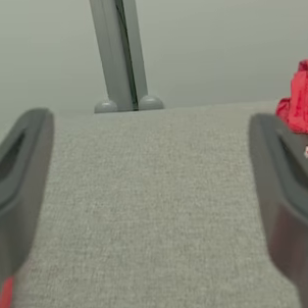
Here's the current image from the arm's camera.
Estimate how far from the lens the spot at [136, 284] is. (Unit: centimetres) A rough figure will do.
28 cm.
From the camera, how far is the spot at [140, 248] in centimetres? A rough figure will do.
30 cm.
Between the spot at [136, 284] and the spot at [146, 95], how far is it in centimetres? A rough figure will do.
53 cm.
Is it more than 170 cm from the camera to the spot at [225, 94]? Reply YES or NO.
NO.
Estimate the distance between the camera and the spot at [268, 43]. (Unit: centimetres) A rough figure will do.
71 cm.
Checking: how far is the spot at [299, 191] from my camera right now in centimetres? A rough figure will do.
9 cm.
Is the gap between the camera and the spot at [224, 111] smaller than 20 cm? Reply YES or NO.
NO.
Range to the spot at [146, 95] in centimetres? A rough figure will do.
78 cm.
